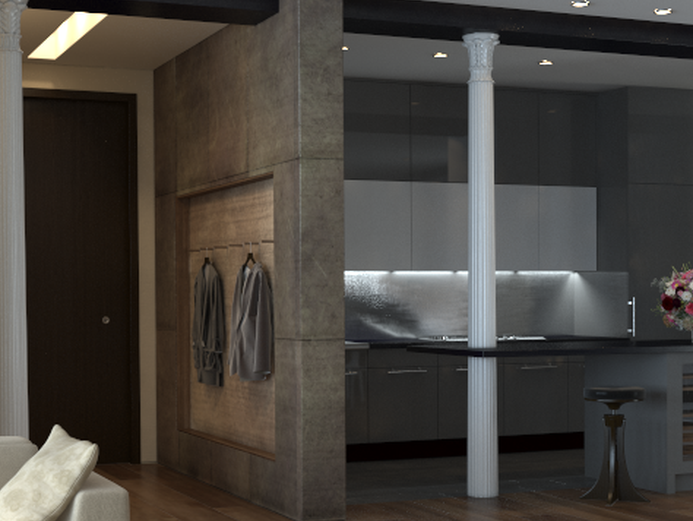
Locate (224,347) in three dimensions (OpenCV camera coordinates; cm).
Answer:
(-82, 59, 869)

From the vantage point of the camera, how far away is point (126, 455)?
9.81 metres

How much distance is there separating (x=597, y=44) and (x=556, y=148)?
2.52 m

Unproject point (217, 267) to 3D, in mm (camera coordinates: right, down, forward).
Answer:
(-885, 46, 8839)

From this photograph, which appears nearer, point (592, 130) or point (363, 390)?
point (363, 390)

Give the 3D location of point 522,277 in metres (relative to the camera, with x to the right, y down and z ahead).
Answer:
(1.53, 0.15, 11.34)

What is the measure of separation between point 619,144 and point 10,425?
6.06 meters

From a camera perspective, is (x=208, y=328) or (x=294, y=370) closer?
(x=294, y=370)

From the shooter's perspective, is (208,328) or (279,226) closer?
(279,226)

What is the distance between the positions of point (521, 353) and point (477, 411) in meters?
0.58

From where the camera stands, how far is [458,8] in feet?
26.2

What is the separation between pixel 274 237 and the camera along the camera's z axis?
7.56 m

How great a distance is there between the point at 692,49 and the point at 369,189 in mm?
2759

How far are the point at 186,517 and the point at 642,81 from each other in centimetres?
556

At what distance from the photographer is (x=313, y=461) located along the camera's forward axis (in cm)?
719

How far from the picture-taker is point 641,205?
35.8 ft

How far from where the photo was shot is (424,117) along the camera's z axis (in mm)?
10575

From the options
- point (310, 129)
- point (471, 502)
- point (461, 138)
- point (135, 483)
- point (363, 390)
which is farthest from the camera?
point (461, 138)

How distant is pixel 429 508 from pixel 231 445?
140 cm

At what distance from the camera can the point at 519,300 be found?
11325mm

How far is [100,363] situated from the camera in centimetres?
975

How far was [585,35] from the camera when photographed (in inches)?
329

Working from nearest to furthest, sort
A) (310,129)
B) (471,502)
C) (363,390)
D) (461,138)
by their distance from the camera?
(310,129) < (471,502) < (363,390) < (461,138)
